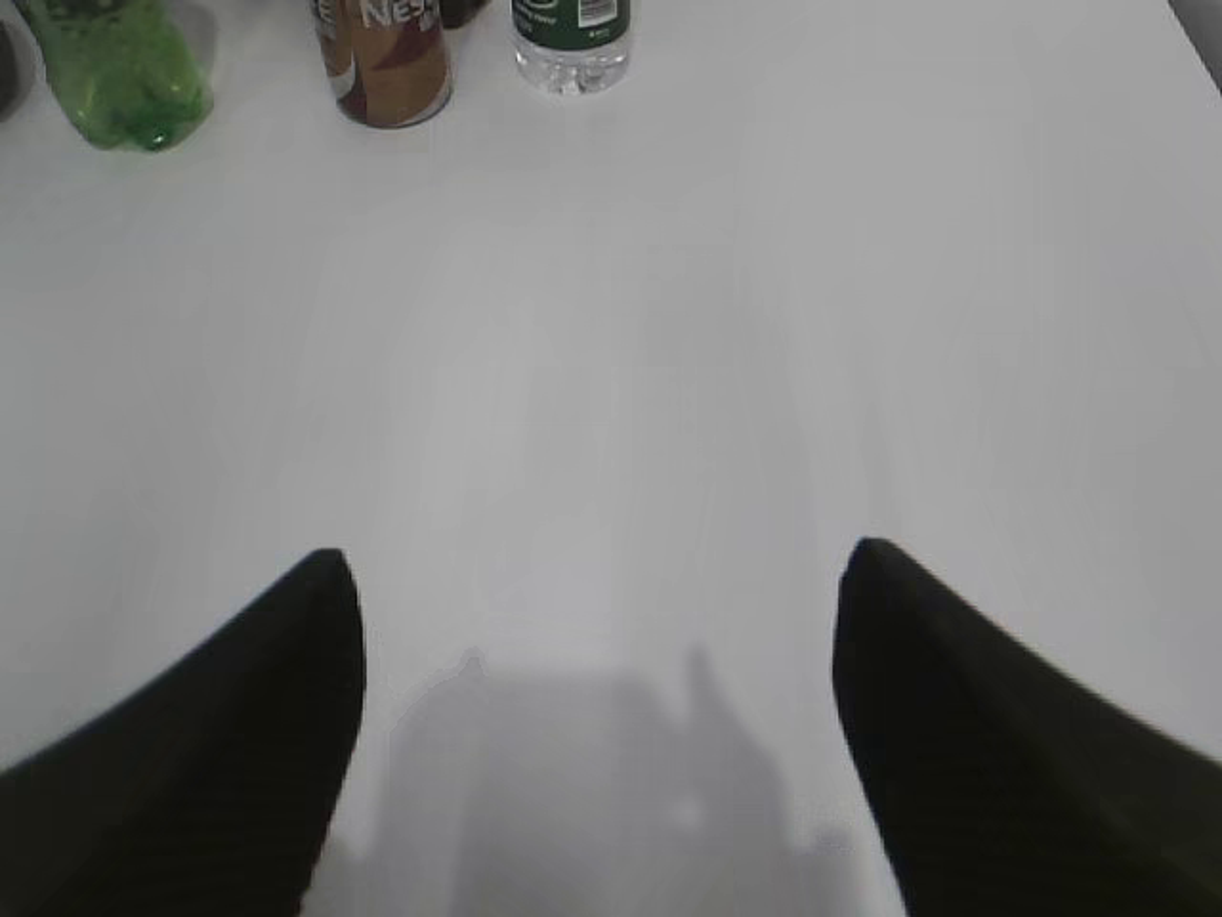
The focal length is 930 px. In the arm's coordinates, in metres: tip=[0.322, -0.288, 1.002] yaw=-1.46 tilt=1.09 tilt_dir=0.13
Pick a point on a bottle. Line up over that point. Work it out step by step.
Bottle: at (569, 39)
Spot straight below the gripper: (618, 883)
Gap right in the image ≈ -0.013 m
Gap up in the image ≈ 0.306 m
Image right, in the arm's axes = (cos(yaw), sin(yaw)) = (cos(-1.46), sin(-1.46)) = (0.111, -0.994)
Image up, in the arm's axes = (-sin(yaw), cos(yaw)) = (0.994, 0.111)
Move = gap right × image right + gap up × image up = -0.013 × (0.111, -0.994) + 0.306 × (0.994, 0.111) = (0.303, 0.047) m
New position = tip + move = (0.322, -0.288) + (0.303, 0.047) = (0.625, -0.241) m
Distance to move = √(0.303² + 0.047²) = 0.307 m
Lined up already (within 0.02 m)? 0.307 ≥ 0.02, so no
